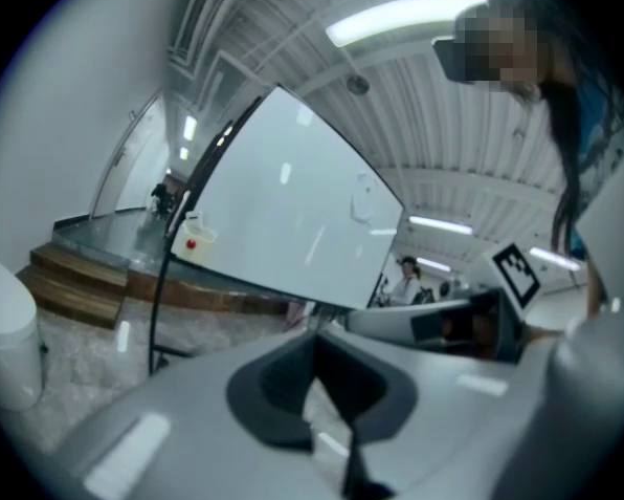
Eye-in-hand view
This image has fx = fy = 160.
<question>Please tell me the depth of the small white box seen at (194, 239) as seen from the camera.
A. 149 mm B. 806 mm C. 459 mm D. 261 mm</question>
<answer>C. 459 mm</answer>
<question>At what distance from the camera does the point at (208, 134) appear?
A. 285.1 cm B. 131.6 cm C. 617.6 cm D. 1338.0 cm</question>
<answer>A. 285.1 cm</answer>
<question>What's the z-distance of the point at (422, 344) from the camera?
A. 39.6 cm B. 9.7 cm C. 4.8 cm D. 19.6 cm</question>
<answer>B. 9.7 cm</answer>
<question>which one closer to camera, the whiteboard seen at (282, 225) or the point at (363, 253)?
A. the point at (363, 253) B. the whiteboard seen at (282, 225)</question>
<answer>B. the whiteboard seen at (282, 225)</answer>
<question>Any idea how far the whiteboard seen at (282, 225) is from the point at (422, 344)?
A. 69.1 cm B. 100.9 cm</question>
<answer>A. 69.1 cm</answer>
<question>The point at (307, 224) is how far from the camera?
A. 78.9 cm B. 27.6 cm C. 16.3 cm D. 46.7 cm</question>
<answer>A. 78.9 cm</answer>
